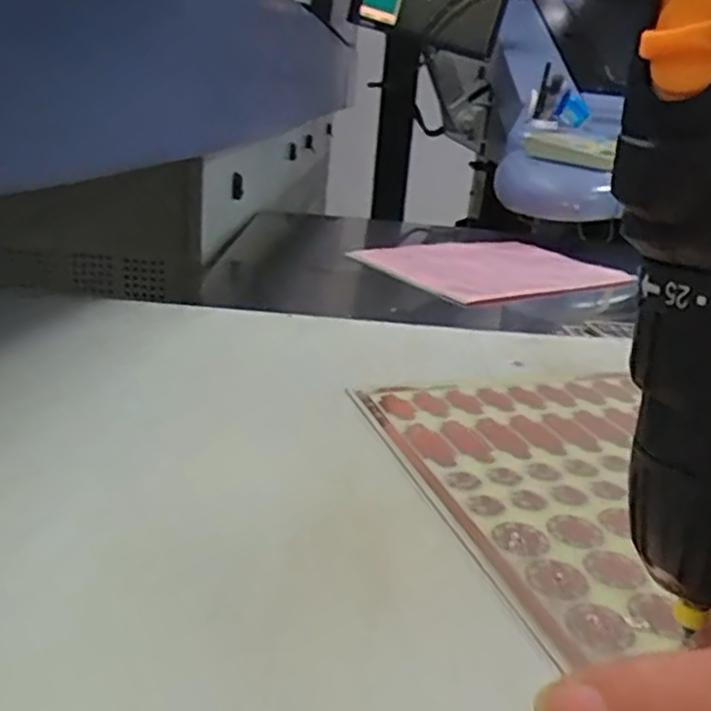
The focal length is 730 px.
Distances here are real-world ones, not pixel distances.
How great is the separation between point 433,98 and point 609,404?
1455 millimetres

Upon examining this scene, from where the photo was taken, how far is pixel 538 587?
0.20m

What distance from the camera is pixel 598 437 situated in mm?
291

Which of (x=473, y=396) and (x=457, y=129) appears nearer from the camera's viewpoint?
(x=473, y=396)

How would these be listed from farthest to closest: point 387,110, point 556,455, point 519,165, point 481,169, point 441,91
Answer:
point 481,169
point 387,110
point 441,91
point 519,165
point 556,455

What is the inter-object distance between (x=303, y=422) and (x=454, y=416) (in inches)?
6.76

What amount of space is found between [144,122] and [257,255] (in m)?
0.23

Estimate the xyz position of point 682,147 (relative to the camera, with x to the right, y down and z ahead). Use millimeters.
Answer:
(55, -35, 122)

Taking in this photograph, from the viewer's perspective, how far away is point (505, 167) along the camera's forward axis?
119.9cm

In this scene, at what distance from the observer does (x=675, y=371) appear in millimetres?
138

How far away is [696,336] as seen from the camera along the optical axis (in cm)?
13.3

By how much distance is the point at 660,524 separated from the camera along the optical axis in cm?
15.0

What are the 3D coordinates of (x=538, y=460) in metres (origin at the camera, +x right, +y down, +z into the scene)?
(0.068, 0.039, 0.268)

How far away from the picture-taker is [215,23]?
2.755 ft

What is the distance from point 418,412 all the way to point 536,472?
59 mm

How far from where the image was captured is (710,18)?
0.12 meters

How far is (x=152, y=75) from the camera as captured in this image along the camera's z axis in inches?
30.32

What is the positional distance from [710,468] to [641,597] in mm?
77

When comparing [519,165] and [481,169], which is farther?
[481,169]

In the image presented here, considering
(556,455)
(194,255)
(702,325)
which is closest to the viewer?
(702,325)

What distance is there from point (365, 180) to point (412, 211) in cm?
18.4

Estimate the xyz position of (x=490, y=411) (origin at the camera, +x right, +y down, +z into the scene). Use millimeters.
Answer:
(57, 24, 306)

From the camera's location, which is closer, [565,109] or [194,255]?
[194,255]
